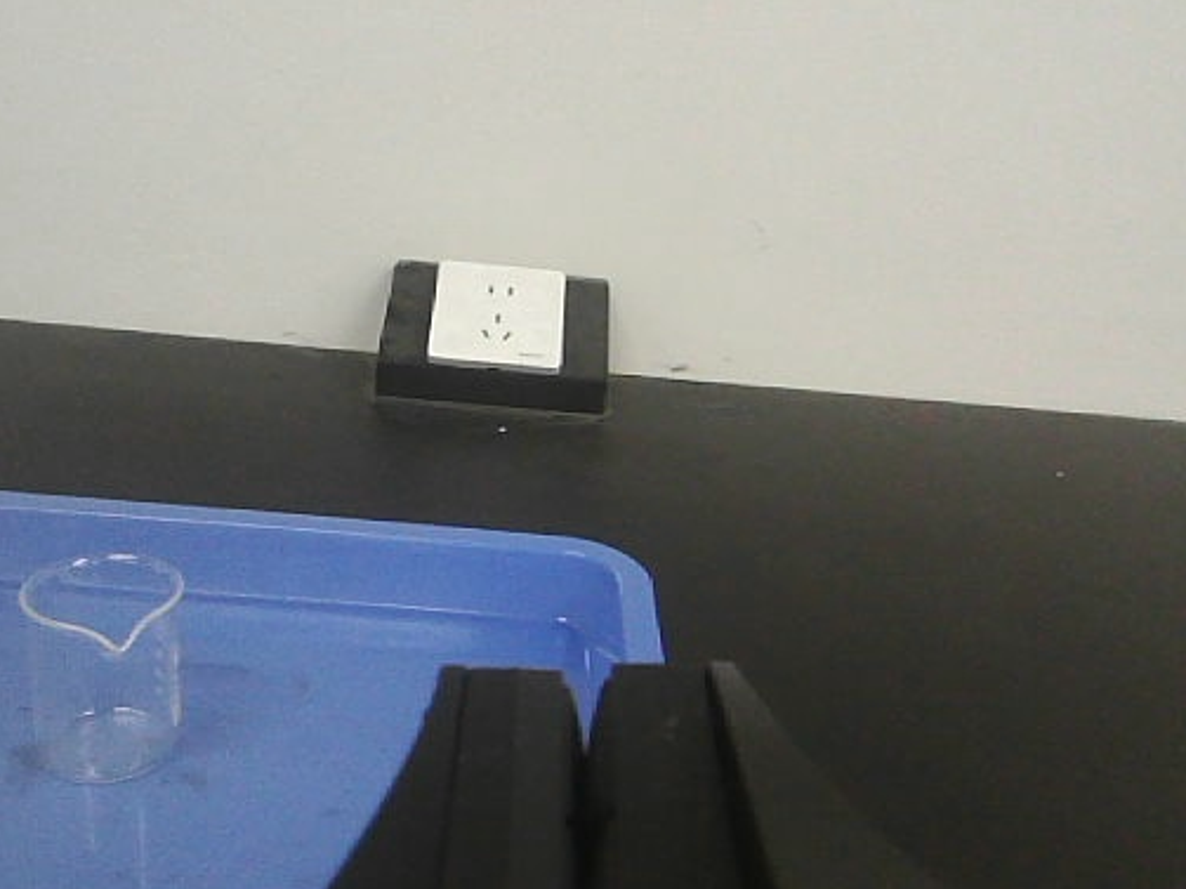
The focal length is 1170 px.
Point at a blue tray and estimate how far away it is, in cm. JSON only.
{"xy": [255, 871], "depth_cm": 35.9}
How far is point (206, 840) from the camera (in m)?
0.37
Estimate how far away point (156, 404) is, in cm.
70.2
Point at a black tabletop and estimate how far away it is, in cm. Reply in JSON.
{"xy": [1010, 626], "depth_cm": 55.6}
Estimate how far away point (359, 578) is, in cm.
50.1
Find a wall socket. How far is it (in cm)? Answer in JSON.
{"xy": [503, 317], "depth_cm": 77.8}
